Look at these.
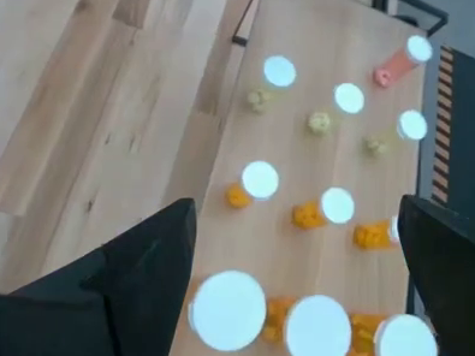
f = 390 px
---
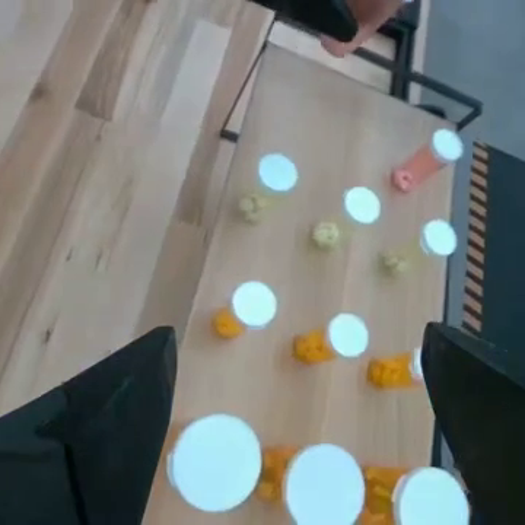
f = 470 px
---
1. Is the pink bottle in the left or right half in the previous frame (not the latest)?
right
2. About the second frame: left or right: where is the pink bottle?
right
